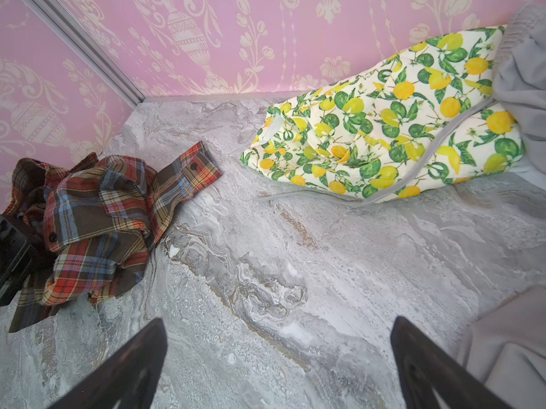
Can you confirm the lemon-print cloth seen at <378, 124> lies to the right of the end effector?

Yep

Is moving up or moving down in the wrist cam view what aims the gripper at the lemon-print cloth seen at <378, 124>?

Up

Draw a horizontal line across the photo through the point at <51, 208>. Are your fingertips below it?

Yep

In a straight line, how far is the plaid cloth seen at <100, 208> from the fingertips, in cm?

34.8 cm

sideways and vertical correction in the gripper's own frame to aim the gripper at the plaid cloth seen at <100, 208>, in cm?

25.0 cm left and 7.2 cm down

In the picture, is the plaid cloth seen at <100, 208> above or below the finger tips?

Above

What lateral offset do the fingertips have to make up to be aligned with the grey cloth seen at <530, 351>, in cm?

18.8 cm right

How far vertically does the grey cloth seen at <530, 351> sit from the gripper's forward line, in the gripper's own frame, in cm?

8.1 cm down

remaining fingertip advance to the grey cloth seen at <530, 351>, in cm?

3.9 cm

